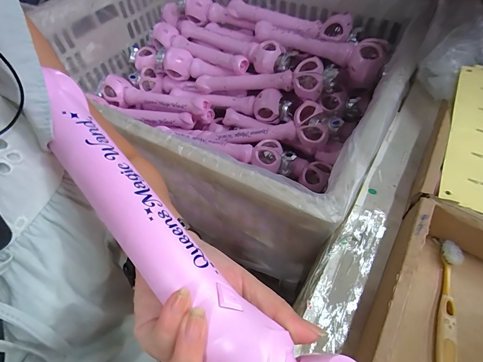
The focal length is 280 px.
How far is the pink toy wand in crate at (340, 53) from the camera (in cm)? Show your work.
Opposite edges: (256, 38), (385, 63)
True size ≈ 32.1 cm
Apparent size = √((385 - 256)² + (63 - 38)²) = 131 px
Distance = focal length · true size / apparent size = 280 · 32.1 / 131 = 68.6 cm
